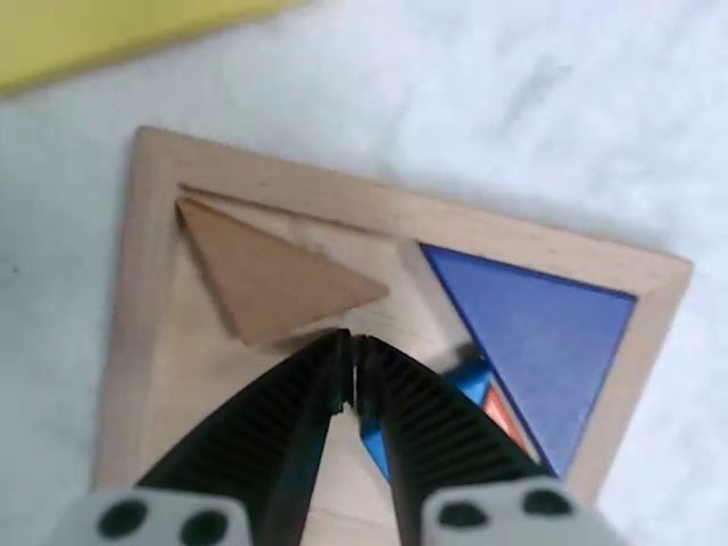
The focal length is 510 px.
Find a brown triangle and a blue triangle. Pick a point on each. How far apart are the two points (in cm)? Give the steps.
Brown triangle: pixel (272, 273), depth ≈ 11.1 cm
Blue triangle: pixel (534, 330), depth ≈ 11.4 cm
Gap in the image plane ≈ 5.9 cm
Depth gap = 11.4 − 11.1 = 0.3 cm
Distance = √(gap in the image plane² + depth gap²) = √(5.9² + 0.3²) = 5.9 cm
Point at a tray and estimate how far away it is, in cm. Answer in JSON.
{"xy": [155, 250], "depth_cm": 10.9}
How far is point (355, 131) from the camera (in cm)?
11.0
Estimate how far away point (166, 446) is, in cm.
12.7
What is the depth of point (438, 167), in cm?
11.1
